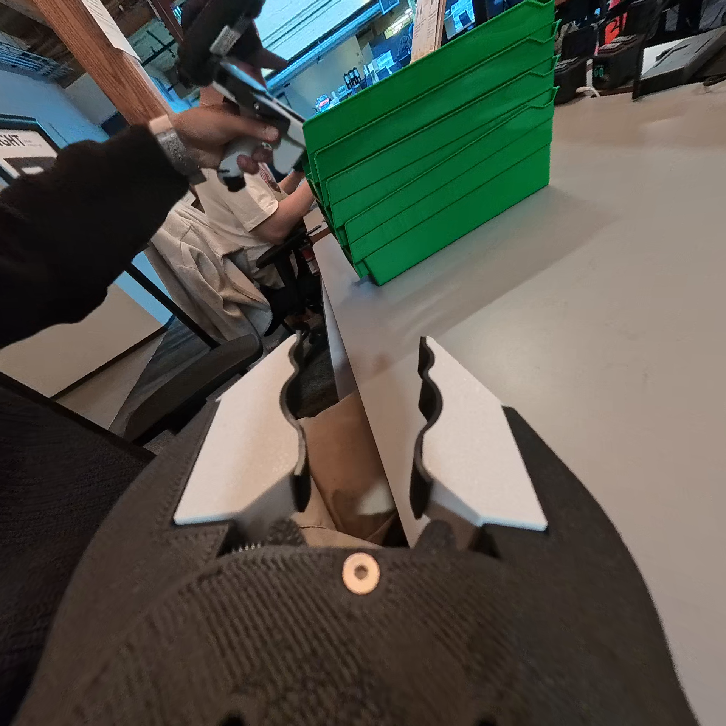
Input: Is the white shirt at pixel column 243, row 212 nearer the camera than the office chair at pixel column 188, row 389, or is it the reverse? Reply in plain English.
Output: The office chair is closest.
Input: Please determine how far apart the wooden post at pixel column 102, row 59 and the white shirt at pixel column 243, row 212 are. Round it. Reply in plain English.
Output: Roughly 1.16 meters in a straight line.
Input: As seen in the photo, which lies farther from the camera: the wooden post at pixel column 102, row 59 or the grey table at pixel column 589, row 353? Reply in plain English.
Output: The wooden post.
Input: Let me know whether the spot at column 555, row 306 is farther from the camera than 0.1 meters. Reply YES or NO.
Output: YES.
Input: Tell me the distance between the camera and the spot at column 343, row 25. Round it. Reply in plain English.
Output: I'd say 4.82 meters.
